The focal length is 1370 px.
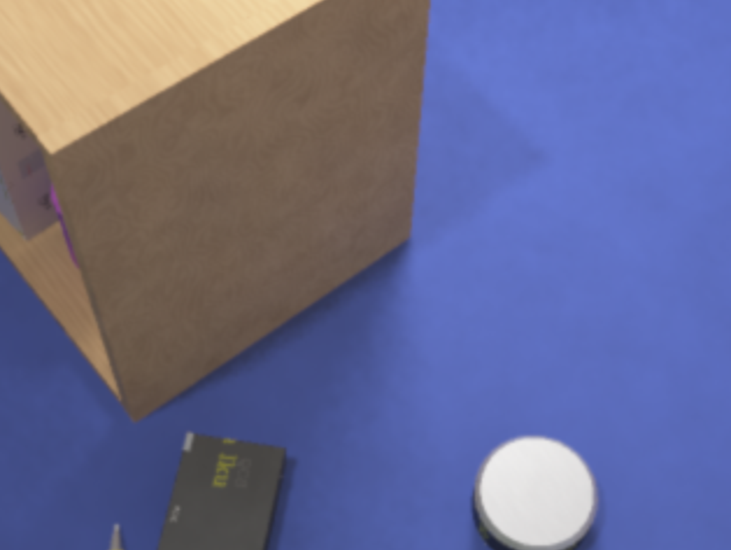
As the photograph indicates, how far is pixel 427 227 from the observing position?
1.081 meters

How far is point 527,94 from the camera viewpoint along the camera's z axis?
1.148 meters

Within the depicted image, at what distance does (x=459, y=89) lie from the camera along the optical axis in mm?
1149

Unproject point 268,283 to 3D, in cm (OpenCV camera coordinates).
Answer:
(-6.7, 0.6, 97.2)

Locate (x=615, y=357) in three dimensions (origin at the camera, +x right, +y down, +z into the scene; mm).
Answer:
(188, 62, 1026)

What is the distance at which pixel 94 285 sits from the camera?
0.824 meters

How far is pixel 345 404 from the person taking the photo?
3.294ft

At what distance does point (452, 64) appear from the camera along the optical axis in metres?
1.163

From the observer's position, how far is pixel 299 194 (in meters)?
0.907

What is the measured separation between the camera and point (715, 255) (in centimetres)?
107.2

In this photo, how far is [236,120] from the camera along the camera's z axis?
793 mm
